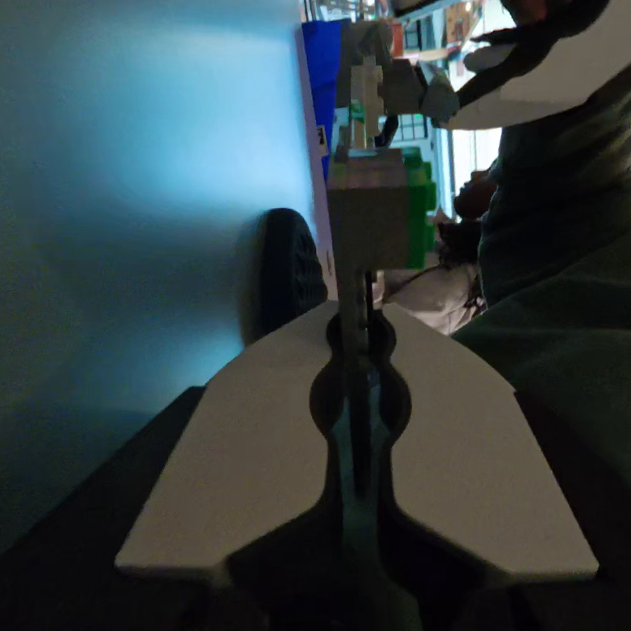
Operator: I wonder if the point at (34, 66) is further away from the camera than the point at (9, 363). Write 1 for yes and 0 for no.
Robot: 1
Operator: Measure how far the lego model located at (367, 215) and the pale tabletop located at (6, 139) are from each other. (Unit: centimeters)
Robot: 7.8 cm
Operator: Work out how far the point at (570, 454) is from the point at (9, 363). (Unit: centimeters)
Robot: 10.5 cm
